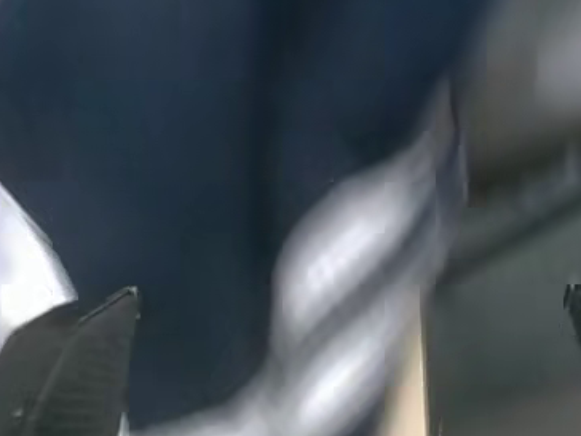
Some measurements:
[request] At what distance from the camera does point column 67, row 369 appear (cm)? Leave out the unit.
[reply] 7.0
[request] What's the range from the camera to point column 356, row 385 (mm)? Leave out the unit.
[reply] 198
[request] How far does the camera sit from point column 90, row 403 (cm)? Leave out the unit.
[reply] 7.6
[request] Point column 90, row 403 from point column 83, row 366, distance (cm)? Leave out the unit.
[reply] 0.5
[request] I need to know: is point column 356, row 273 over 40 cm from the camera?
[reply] Nope.
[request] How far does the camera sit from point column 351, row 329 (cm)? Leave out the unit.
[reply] 20.1
